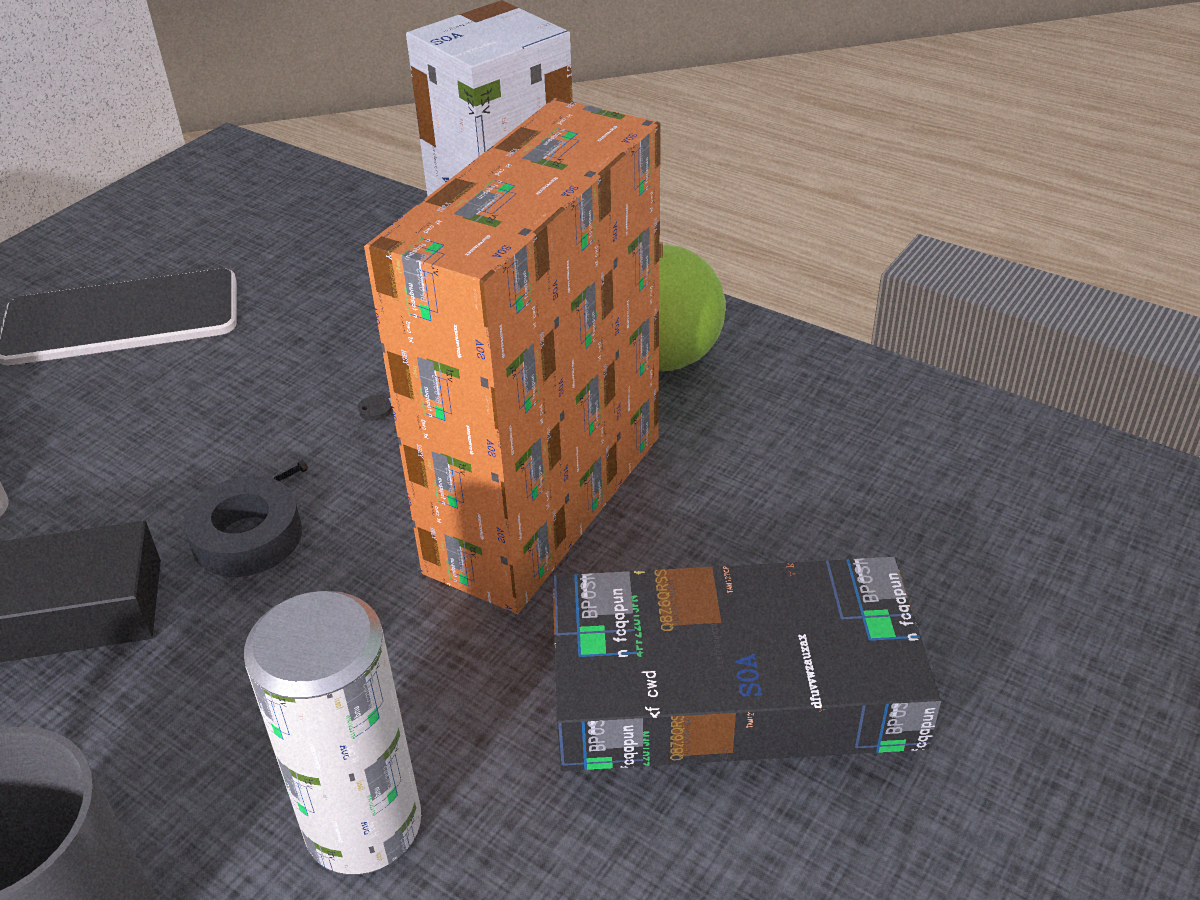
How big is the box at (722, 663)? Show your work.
Physical size ≈ 17.4 cm
Endpoints: (555, 673), (925, 652)
Size in the image = √((925 − 555)² + (673 − 652)²) = 371 px
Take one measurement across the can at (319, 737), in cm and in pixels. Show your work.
Physical size ≈ 5.1 cm
Endpoints: (273, 749), (400, 717)
Size in the image = √((400 − 273)² + (749 − 717)²) = 131 px
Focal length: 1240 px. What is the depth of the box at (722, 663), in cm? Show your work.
Distance from the camera = focal length × physical size / size in the image = 1240 × 17.4 / 371 = 58.2 cm
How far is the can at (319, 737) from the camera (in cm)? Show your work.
Distance from the camera = focal length × physical size / size in the image = 1240 × 5.1 / 131 = 48.3 cm
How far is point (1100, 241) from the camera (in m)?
2.50
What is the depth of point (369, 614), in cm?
48.6
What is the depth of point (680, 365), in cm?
79.0
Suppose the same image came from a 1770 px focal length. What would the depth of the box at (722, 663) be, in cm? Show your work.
Distance from the camera = focal length × physical size / size in the image = 1770 × 17.4 / 371 = 83.0 cm
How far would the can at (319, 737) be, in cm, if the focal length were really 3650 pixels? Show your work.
Distance from the camera = focal length × physical size / size in the image = 3650 × 5.1 / 131 = 142.1 cm
